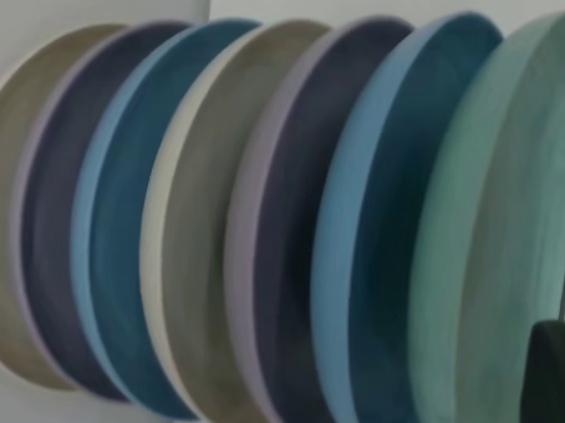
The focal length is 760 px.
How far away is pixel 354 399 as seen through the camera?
285 mm

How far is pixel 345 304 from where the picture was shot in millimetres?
249

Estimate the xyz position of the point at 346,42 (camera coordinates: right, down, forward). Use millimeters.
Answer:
(25, -66, 297)

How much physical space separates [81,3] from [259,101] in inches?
5.93

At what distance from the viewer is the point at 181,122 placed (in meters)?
0.289

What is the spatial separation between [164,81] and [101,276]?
0.279ft

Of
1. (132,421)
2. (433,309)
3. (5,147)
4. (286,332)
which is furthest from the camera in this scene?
(132,421)

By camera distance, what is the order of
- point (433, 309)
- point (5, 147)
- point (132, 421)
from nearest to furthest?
point (433, 309) < point (5, 147) < point (132, 421)

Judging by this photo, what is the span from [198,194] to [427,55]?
0.111 m

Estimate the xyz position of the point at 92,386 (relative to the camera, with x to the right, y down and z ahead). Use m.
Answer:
(-0.087, 0.080, 0.357)

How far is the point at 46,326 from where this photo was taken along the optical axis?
339 millimetres

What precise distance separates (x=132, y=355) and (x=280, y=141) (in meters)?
0.119

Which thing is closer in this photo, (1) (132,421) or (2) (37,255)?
(2) (37,255)

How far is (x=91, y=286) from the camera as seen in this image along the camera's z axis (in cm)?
31.3

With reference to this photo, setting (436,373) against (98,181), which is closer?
(436,373)

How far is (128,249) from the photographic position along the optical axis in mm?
323

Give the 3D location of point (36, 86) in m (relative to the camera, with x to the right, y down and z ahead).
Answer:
(-0.115, -0.059, 0.367)

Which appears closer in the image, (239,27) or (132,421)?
(239,27)

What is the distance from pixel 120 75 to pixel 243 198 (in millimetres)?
114

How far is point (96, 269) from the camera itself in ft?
1.031

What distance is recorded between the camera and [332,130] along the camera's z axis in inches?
11.89

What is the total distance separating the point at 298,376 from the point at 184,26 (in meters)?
0.175

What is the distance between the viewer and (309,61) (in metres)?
0.284
